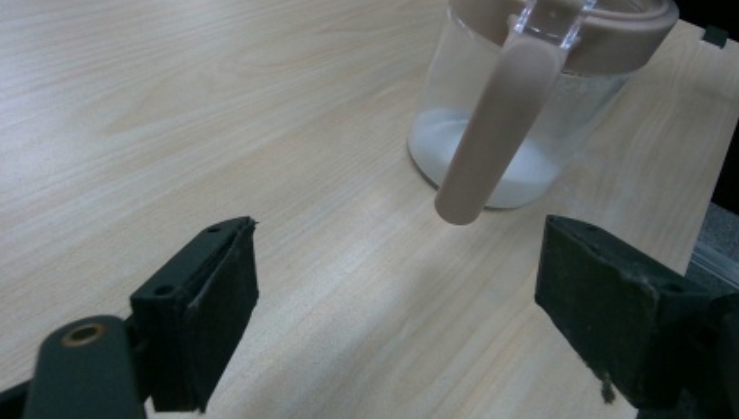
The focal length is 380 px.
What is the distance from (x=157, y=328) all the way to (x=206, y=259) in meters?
0.02

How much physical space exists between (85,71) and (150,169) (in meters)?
0.09

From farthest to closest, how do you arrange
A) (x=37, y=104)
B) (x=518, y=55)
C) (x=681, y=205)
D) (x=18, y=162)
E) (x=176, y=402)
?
(x=681, y=205) > (x=37, y=104) > (x=18, y=162) > (x=518, y=55) > (x=176, y=402)

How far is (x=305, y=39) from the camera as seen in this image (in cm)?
26.3

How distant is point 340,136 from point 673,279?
0.16m

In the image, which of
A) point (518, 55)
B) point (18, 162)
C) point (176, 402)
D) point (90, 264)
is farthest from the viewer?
point (18, 162)

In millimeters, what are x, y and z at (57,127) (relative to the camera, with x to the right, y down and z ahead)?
(-146, -38, 176)

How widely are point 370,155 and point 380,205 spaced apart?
33mm

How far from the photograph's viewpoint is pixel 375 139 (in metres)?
0.21

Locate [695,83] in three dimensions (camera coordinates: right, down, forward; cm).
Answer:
(27.7, -10.7, 32.3)

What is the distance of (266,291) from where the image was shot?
14.4 cm

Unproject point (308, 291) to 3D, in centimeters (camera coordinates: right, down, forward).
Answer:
(-2.3, 3.2, 14.7)

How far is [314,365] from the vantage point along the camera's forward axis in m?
0.13

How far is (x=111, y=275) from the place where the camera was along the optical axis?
0.451 feet

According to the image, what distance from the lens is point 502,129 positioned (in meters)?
0.12

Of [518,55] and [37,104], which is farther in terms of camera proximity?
[37,104]

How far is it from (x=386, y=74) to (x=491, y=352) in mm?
183

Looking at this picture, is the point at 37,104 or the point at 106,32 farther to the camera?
the point at 106,32

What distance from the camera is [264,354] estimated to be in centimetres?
13.0

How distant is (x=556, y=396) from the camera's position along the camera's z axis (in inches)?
5.40

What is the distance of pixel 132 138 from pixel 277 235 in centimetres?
8.8

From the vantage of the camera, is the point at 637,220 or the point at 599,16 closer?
the point at 599,16

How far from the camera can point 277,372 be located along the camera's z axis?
5.00 inches
